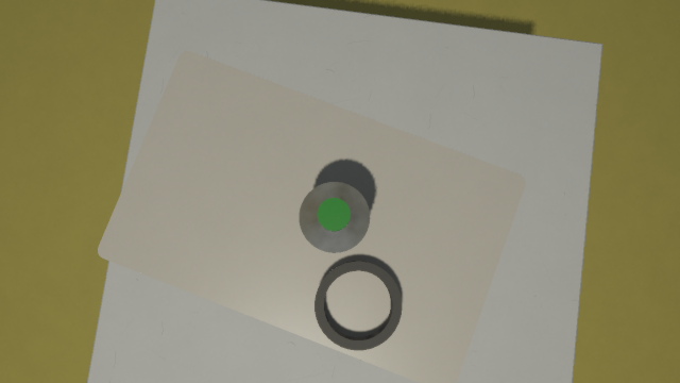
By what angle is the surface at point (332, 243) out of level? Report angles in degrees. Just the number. 53
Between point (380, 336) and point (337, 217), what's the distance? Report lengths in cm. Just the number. 18
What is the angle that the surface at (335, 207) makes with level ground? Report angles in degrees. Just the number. 0
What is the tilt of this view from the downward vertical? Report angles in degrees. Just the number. 6
